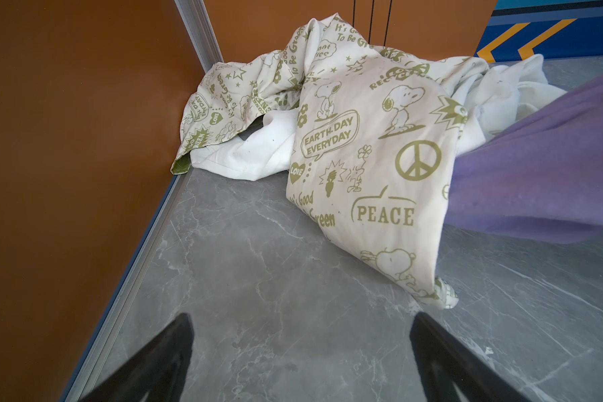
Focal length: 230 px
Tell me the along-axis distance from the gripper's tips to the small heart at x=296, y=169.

204 millimetres

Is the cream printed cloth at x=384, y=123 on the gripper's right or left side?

Right

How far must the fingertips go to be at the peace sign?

134 millimetres

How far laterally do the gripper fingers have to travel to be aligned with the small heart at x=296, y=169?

Left 7 millimetres

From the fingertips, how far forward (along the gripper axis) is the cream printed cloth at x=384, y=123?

156 millimetres

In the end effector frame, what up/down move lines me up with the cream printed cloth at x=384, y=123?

Up 51 millimetres

